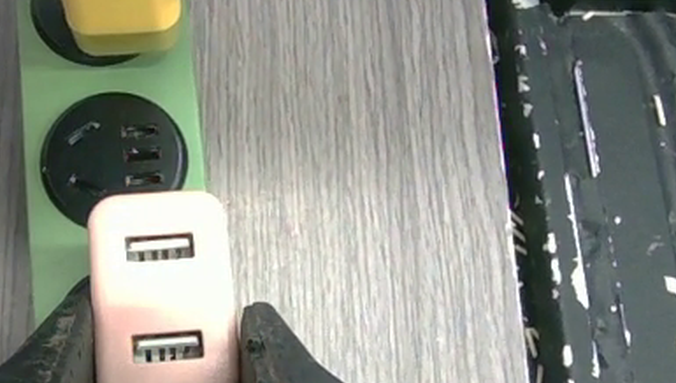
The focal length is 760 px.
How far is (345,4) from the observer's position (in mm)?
255

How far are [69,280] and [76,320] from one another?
0.05 metres

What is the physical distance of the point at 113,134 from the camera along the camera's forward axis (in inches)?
7.26

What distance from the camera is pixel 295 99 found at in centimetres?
23.9

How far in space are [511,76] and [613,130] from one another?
3.5 centimetres

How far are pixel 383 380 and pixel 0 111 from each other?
136 millimetres

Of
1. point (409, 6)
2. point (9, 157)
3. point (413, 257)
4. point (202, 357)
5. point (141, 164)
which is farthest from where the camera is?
point (409, 6)

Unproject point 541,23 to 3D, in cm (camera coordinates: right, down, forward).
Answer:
(6.4, -5.5, 27.0)

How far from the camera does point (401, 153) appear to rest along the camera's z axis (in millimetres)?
242

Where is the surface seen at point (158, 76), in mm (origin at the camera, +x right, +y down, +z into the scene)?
(-47, -30, 195)

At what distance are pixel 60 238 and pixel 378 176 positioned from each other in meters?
0.10

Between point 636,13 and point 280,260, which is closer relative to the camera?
point 280,260

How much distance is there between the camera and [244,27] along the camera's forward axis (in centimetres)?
24.3

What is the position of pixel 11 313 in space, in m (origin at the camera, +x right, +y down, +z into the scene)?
(-0.090, 0.034, 0.196)

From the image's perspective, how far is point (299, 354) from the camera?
0.11 meters

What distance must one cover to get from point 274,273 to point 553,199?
90mm

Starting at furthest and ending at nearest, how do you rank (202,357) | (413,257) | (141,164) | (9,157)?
(413,257) > (9,157) > (141,164) > (202,357)

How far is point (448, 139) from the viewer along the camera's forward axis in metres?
0.25

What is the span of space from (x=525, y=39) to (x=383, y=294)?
10.0cm

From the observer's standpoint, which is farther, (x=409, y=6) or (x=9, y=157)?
(x=409, y=6)

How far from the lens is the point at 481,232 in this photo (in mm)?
240

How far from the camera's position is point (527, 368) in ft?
0.75

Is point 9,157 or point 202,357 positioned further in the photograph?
point 9,157
